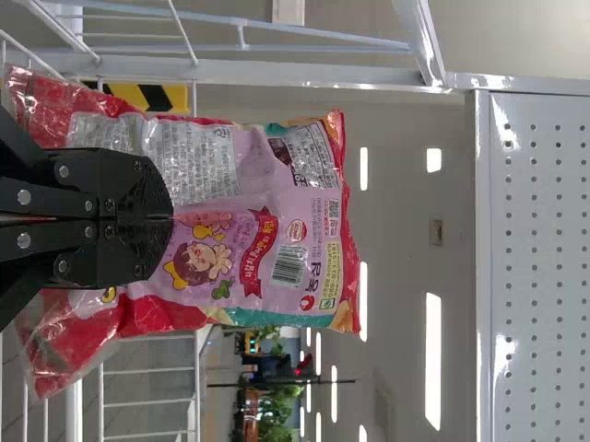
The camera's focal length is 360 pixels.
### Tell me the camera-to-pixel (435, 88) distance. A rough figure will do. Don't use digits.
thirteen inches

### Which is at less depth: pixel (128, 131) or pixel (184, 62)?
pixel (128, 131)

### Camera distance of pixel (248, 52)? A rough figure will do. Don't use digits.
fifty-one inches

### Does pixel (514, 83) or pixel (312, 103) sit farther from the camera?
pixel (312, 103)

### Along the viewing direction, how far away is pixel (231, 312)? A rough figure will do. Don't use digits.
nine inches

